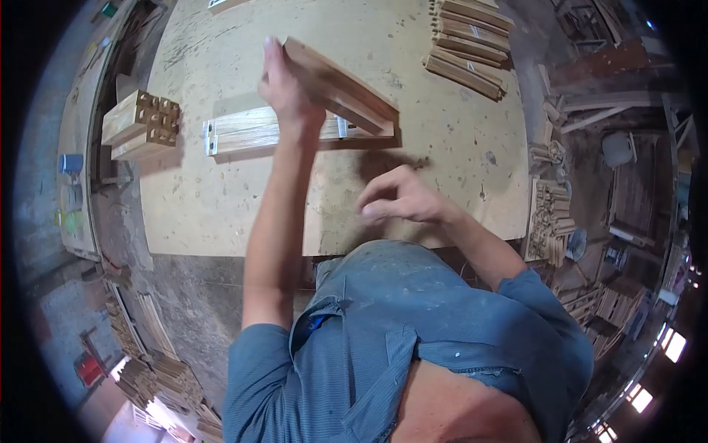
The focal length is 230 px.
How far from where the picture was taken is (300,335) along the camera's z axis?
0.791ft

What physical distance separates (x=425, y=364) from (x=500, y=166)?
0.542 m

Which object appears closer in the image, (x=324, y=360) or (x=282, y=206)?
(x=324, y=360)

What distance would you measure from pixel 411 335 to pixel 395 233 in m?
0.342

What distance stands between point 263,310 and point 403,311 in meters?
0.189

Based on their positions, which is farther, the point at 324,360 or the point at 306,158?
the point at 306,158

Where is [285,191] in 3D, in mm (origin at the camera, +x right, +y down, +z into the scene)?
(-95, -31, 277)

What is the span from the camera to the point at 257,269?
11.20 inches

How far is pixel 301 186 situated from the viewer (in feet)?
0.967

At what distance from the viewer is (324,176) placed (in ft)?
1.689

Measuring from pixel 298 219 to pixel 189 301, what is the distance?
6.253 feet

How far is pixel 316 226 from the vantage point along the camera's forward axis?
0.533m

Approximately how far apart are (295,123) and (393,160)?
309 mm

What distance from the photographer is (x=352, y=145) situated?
1.637ft

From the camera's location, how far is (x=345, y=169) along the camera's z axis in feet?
1.679

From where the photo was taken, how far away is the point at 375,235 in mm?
544

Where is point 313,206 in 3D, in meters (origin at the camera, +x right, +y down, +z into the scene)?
(-0.110, -0.023, 0.524)

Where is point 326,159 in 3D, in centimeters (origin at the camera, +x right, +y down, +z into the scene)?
(-7.9, -12.8, 50.7)

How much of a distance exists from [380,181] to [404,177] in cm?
3.5

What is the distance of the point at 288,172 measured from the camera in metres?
0.271
